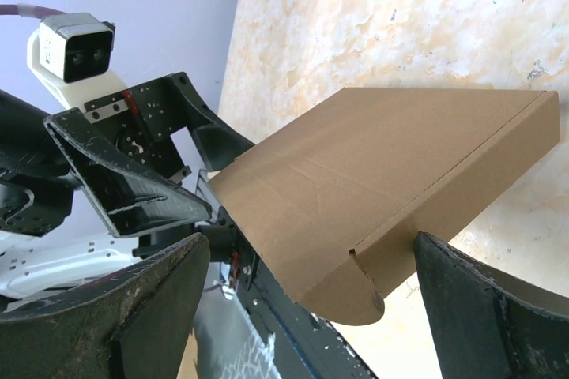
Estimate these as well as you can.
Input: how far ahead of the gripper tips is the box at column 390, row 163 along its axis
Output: 4.5 cm
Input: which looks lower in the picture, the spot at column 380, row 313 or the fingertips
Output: the spot at column 380, row 313
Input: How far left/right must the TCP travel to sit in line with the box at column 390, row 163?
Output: 4.1 cm right
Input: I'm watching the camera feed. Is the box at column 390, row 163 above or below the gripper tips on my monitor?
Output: above
